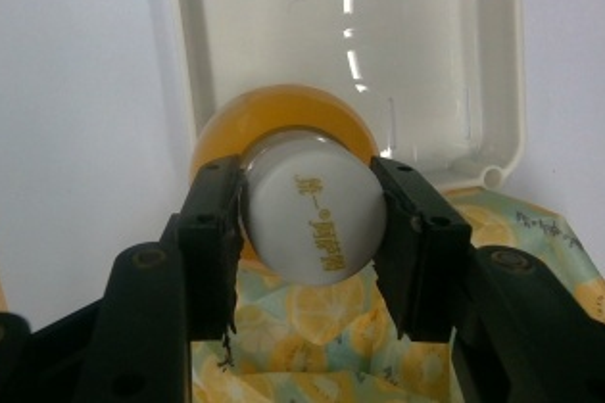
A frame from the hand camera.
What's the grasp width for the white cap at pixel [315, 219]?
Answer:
~3.1 cm
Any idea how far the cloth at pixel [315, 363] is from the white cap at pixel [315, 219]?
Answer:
~24.3 cm
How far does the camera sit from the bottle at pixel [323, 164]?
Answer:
~8.9 cm
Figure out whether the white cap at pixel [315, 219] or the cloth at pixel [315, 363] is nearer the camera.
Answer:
the white cap
